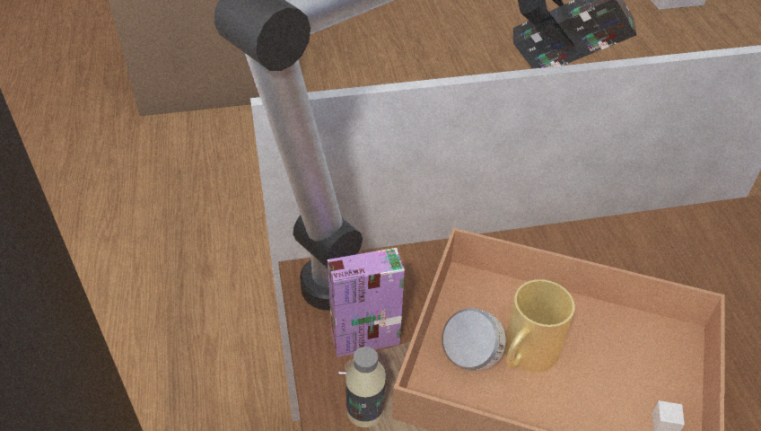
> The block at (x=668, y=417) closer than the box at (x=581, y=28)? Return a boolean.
True
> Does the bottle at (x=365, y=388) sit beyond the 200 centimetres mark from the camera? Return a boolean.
False
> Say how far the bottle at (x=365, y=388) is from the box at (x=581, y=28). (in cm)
About 68.6 centimetres
